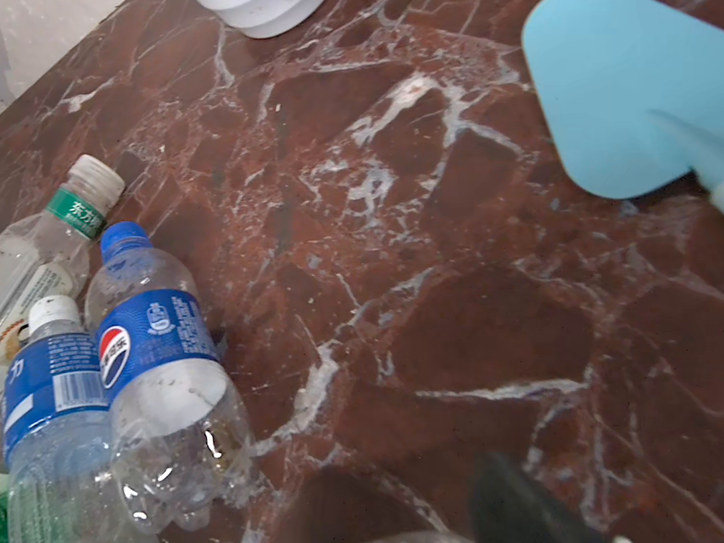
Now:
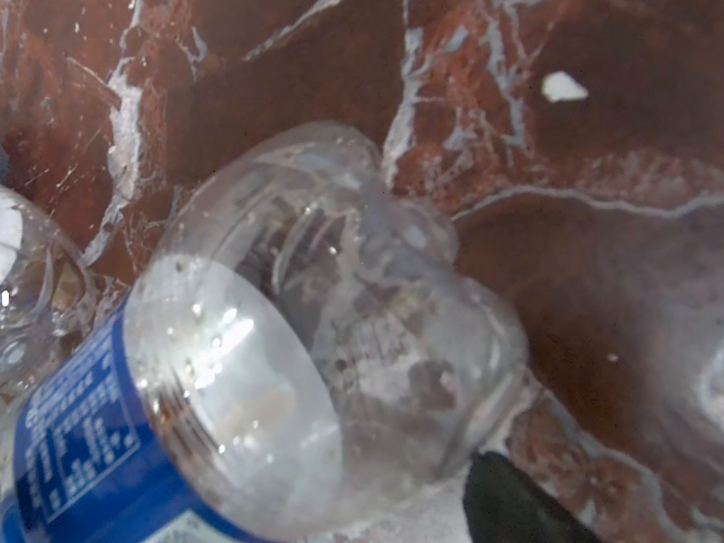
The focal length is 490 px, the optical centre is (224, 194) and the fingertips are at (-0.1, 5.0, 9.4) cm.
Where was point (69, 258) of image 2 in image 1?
[241, 441]
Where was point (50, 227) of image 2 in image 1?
[237, 413]
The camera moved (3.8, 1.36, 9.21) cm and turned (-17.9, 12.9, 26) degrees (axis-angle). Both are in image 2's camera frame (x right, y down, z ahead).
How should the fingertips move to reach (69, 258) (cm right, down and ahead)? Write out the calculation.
Same point in image 1: (241, 441)
Lens distortion: small
With the camera's turn undone = (241, 441) rotated by (17.9, -12.9, -26) degrees = (201, 269)
Parallax in x = 201 - 69 = 132 px
Pixels from centre = 201 - 224 = -23 px
Depth = (focal length * move right - pixels from centre * move ahead) / parallax = (490 * 3.8 - (-23) * 9.21) / 132 = (1862 - (-211.83)) / 132 = 2073.83 / 132 = 15.7 cm
Right of the camera: about -5.0 cm
Down from the camera: about 1.9 cm
From the fingertips = (right, down, depth) - fingertips = (-5.0, 1.9, 15.7) - (-0.1, 5.0, 9.4) = (-4.9, -3.1, 6.3) cm
Would closing now pinch that exact spot? no
